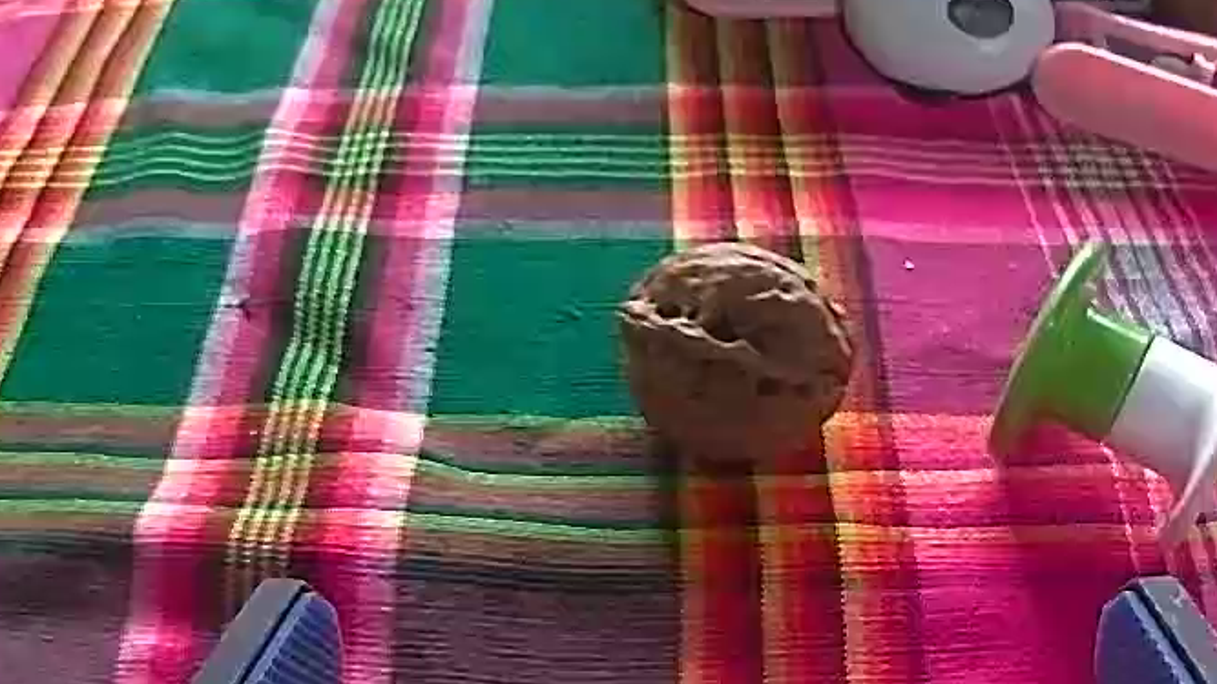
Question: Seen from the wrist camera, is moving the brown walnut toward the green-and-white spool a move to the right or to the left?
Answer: right

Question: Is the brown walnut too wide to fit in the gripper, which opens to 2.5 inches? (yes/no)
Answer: no

